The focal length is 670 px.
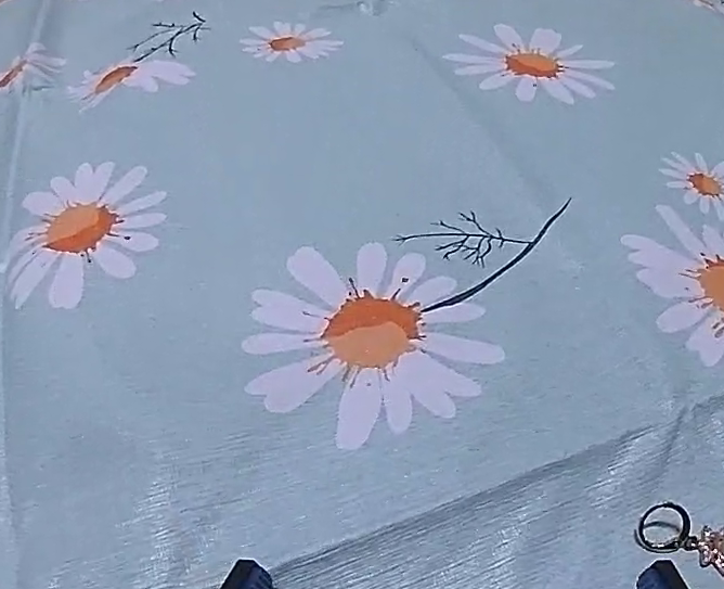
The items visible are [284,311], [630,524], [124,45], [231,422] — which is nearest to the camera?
[630,524]

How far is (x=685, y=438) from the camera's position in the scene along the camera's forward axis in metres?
0.135

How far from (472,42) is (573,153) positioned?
8.8cm

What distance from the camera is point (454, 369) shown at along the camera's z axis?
15.1cm

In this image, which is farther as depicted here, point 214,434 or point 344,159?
point 344,159

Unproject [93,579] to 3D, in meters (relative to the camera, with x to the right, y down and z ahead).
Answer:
(-0.057, 0.056, 0.121)

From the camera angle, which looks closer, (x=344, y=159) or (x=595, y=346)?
(x=595, y=346)

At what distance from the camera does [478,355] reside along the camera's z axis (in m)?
0.153

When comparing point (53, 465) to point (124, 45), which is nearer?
point (53, 465)

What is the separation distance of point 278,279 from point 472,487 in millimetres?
75

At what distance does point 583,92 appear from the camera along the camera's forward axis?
0.240 metres

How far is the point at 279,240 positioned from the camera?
0.602 ft

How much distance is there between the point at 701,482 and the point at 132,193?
0.593 ft

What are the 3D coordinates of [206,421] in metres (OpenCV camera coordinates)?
(-0.035, 0.027, 0.145)

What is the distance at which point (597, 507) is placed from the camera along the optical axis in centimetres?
12.6

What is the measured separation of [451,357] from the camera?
0.153 m

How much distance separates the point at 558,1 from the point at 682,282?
0.199 meters

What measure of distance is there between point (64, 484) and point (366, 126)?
0.482 ft

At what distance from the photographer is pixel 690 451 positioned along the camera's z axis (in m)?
0.133

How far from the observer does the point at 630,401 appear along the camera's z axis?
0.142 meters

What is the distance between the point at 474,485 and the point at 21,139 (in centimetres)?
22.1

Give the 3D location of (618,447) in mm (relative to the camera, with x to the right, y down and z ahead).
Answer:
(56, 32, 135)

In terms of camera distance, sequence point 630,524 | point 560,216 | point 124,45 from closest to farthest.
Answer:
point 630,524 < point 560,216 < point 124,45
